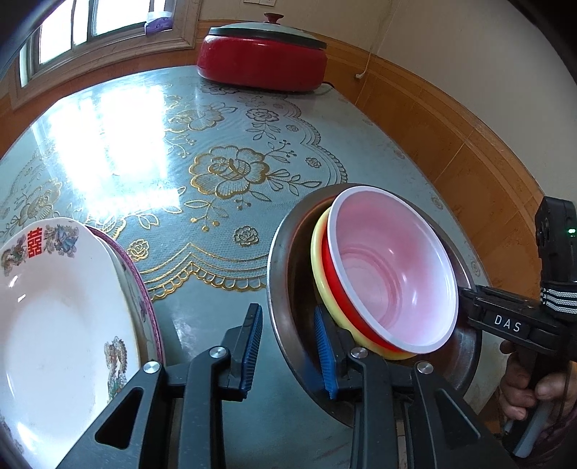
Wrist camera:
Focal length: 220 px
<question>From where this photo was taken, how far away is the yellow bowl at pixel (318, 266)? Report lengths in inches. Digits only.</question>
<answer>4.4</answer>
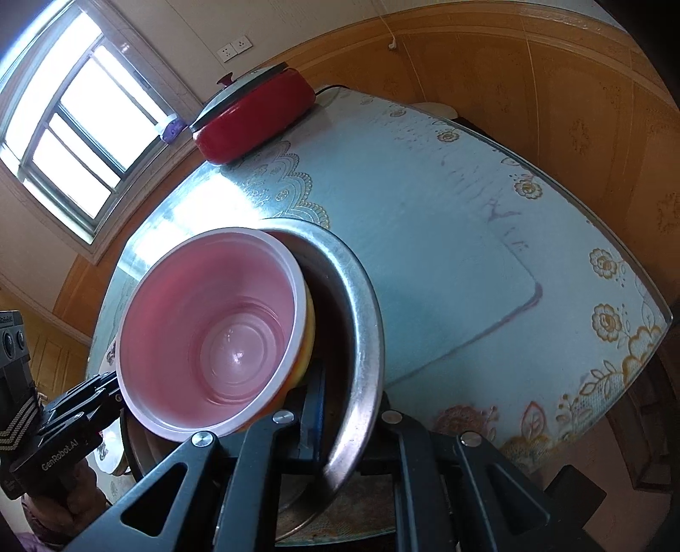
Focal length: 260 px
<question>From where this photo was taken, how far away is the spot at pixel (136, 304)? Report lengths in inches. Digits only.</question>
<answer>5.0</answer>
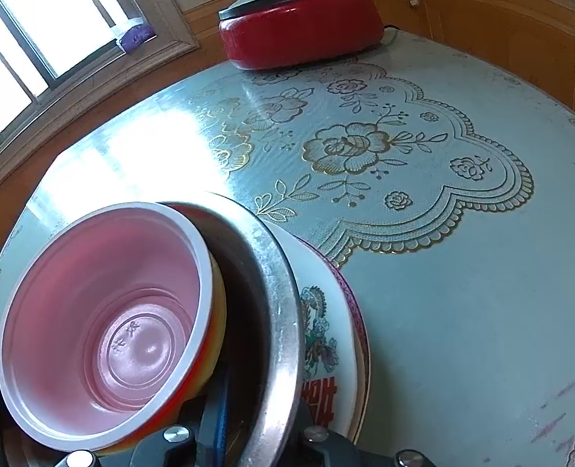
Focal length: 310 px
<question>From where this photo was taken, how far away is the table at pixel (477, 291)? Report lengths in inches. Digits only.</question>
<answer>6.4</answer>
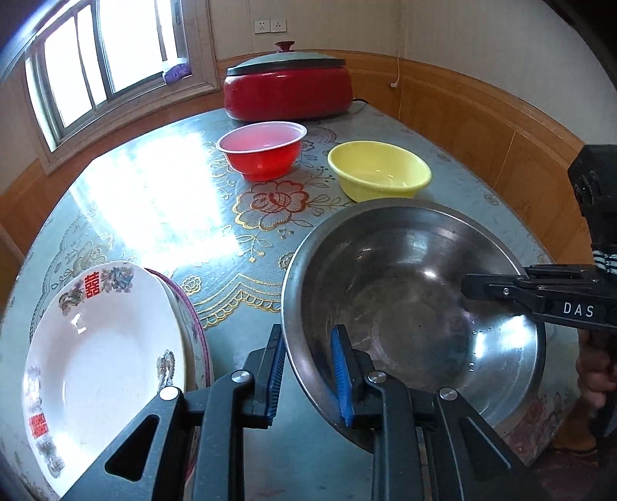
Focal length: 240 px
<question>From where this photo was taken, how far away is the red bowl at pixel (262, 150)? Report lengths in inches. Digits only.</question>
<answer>9.2</answer>
